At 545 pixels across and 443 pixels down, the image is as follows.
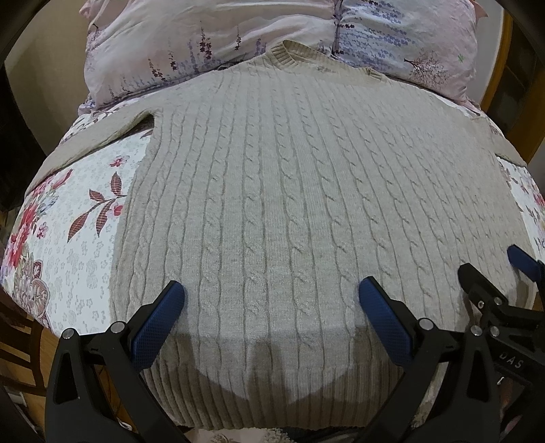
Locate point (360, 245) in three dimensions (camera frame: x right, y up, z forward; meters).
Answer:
(0.054, -0.014, 0.120)

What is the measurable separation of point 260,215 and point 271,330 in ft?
0.230

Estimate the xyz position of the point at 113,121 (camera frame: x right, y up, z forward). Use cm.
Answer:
(-25.2, 16.0, 23.6)

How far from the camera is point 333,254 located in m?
0.119

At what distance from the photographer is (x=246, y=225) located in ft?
0.430

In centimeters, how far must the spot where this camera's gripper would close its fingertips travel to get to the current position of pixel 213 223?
5.0

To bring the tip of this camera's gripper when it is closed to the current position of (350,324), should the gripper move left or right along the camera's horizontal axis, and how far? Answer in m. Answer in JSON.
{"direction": "right", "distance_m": 0.042}

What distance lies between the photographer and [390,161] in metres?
0.161

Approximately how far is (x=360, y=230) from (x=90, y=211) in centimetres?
23.3

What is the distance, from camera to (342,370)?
0.085 m

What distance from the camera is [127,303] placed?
10.2 cm

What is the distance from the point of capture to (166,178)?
0.511ft

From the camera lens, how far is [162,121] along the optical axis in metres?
0.195

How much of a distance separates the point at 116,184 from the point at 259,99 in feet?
0.612

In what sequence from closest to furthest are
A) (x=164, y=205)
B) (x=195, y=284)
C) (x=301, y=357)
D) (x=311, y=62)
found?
(x=301, y=357)
(x=195, y=284)
(x=164, y=205)
(x=311, y=62)

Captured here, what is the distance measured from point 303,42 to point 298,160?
0.919 ft

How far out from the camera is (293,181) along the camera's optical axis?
14.8cm

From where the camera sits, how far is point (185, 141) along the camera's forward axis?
180mm

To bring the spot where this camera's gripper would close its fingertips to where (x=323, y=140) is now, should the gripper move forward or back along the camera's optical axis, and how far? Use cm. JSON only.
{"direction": "forward", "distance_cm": 4.4}

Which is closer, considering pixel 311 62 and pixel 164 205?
pixel 164 205

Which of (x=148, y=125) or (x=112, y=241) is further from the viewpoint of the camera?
(x=148, y=125)

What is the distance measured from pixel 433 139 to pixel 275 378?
28.9 cm

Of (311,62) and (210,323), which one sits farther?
(311,62)

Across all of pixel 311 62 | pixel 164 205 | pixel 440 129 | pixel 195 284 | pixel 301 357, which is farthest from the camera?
pixel 311 62

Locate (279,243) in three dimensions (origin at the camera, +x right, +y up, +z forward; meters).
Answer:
(0.004, -0.013, 0.123)

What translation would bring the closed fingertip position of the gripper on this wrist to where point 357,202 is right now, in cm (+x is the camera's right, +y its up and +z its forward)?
(6.0, 4.8, 0.7)

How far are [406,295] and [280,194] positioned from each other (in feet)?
0.344
